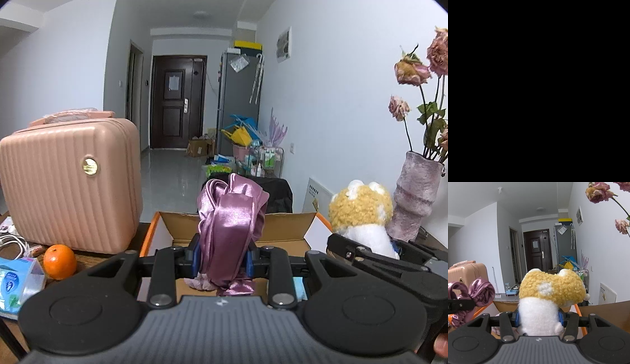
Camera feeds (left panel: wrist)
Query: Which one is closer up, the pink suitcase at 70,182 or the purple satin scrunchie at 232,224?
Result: The purple satin scrunchie.
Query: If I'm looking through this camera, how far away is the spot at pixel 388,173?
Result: 2 ft.
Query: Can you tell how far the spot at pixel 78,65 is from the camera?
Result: 6 ft.
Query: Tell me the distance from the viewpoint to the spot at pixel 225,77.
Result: 8 ft.
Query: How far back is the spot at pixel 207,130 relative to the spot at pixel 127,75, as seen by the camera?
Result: 6 ft.
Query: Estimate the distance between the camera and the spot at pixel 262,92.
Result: 9 ft.
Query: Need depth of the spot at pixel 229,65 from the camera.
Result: 8 ft.
